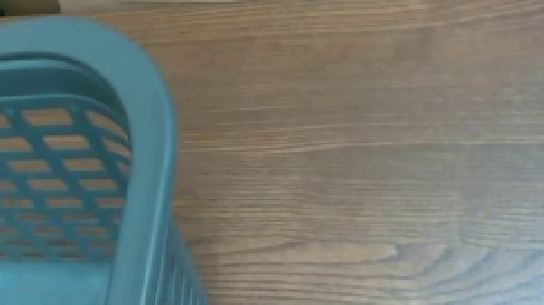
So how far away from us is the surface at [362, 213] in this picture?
0.485 m

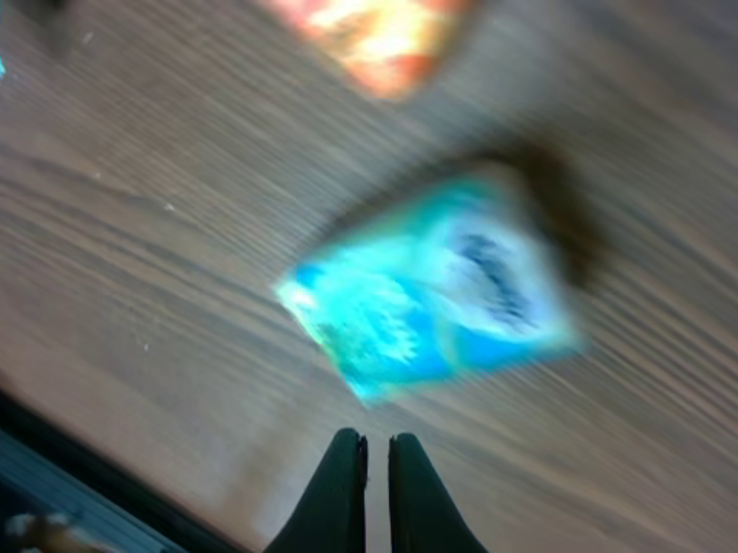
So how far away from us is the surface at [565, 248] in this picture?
0.141 m

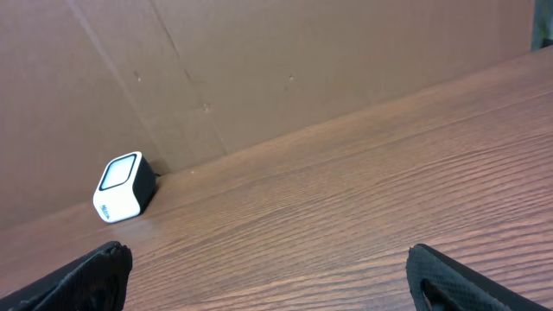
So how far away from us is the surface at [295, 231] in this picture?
0.356 m

